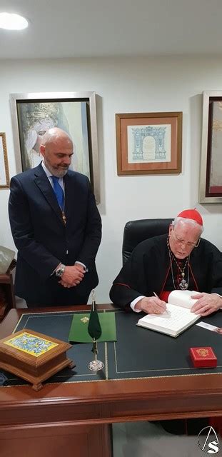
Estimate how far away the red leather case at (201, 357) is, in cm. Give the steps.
Opposite edges: (190, 357), (216, 357)
Real span ≈ 9.2 cm
Apparent span = 216 - 190 = 26 px
Focal length ≈ 320 px
Distance = focal length * real span / apparent span = 320 * 9.2 / 26 = 113.2 cm
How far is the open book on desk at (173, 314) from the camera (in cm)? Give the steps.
Opposite edges: (153, 330), (197, 293)
Real span ≈ 25.7 cm
Apparent span = sqrt((197 - 153)^2 + (330 - 293)^2) = 57 px
Distance = focal length * real span / apparent span = 320 * 25.7 / 57 = 144.3 cm
